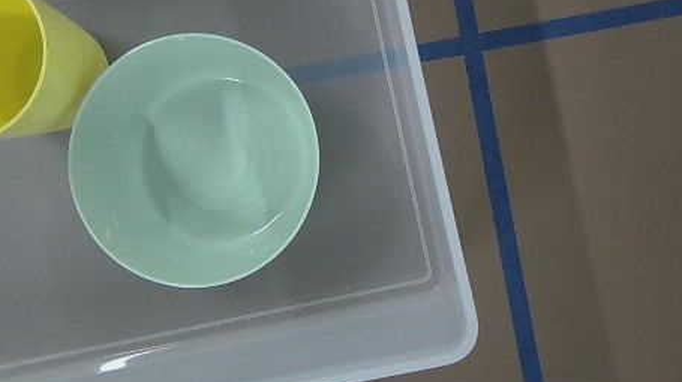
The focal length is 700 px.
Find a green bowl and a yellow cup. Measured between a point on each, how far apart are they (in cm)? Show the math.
Green bowl: at (194, 152), depth: about 37.1 cm
Yellow cup: at (11, 66), depth: about 36.3 cm
Offset in the image plane: about 10.3 cm
Depth offset = 37.1 - 36.3 = 0.8 cm
Straight-line distance = sqrt(offset in the image plane^2 + depth offset^2) = sqrt(10.3^2 + 0.8^2) = 10.3 cm
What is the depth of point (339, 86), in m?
0.372
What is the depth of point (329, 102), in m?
0.372
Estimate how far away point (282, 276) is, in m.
0.368
